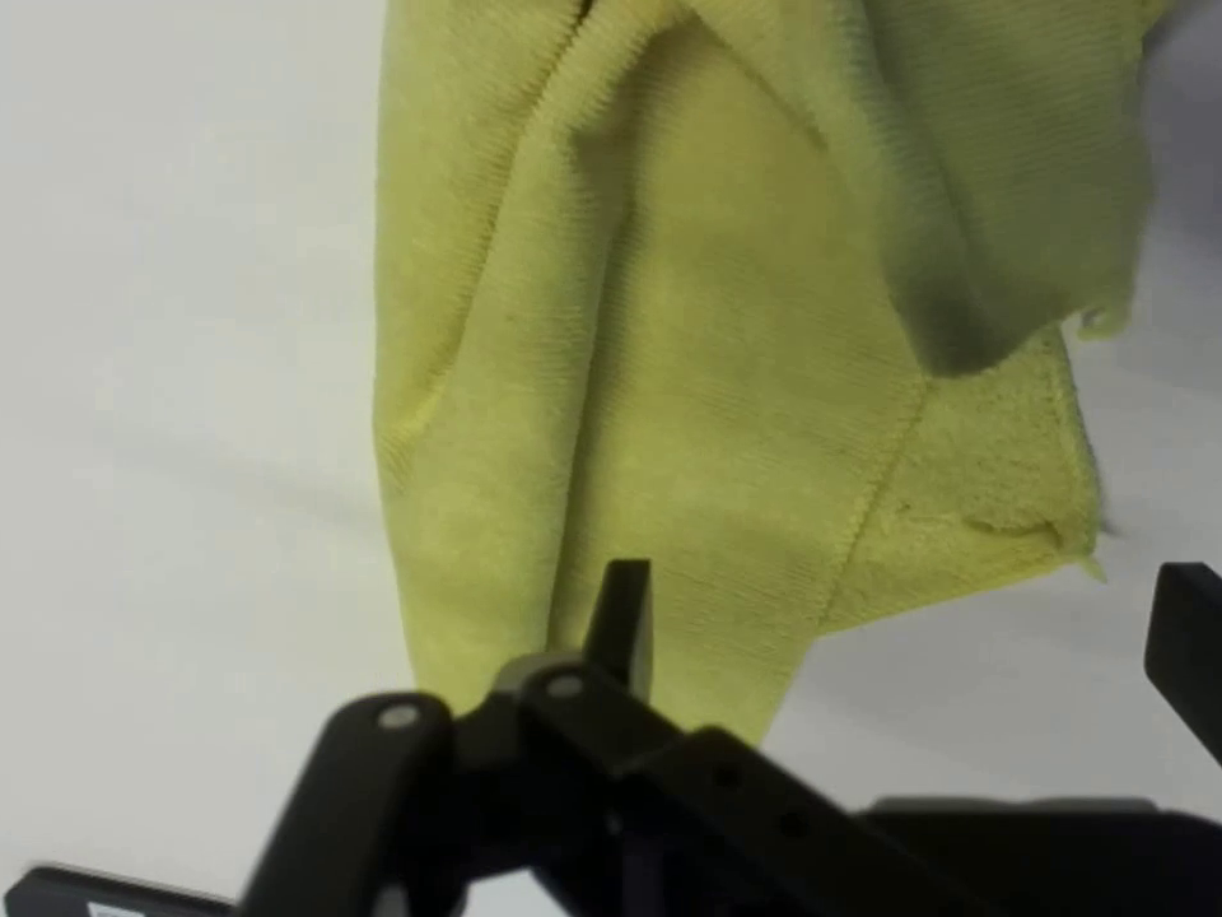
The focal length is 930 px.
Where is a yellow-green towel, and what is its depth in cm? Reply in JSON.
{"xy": [744, 205], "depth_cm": 19.8}
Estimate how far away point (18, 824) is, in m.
0.314
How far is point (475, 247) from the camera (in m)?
0.207
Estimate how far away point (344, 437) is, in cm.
23.6
